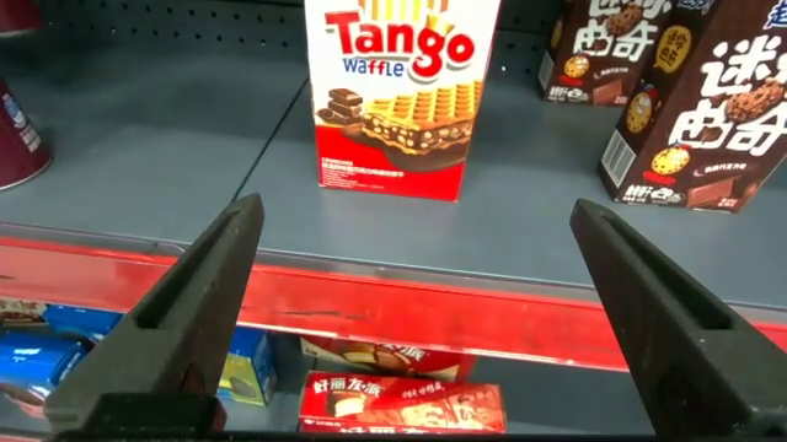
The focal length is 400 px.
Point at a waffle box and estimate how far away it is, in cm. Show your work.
Pixel: (400, 50)
Edges: (312, 100), (480, 100)
Size in pixels = 480 - 312 = 168 px
Real size: about 9.6 cm
Depth = focal length * real size / size in pixels = 400 * 9.6 / 168 = 22.9 cm
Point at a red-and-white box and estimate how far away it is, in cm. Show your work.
Pixel: (351, 403)
Edges: (302, 401), (502, 407)
Size in pixels = sqrt((502 - 302)^2 + (407 - 401)^2) = 200 px
Real size: about 23.8 cm
Depth = focal length * real size / size in pixels = 400 * 23.8 / 200 = 47.6 cm
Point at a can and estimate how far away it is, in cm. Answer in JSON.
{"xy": [26, 154], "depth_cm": 26.8}
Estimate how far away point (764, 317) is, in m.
0.219
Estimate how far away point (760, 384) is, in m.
0.065
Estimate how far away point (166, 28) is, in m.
0.454
